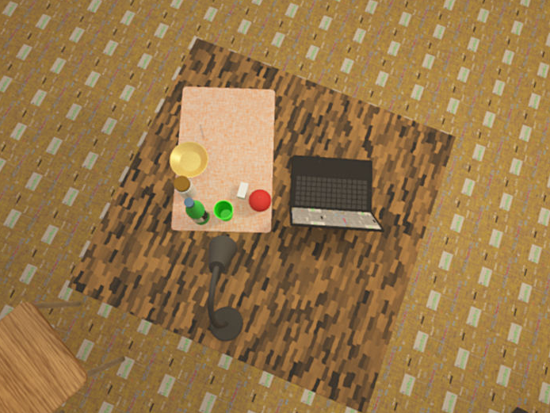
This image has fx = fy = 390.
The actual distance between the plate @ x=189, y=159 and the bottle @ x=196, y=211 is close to 0.29 m.
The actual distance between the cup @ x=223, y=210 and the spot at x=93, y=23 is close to 1.85 m.
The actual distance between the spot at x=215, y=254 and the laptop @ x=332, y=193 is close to 0.61 m.
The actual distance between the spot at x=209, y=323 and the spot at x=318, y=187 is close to 0.62 m.
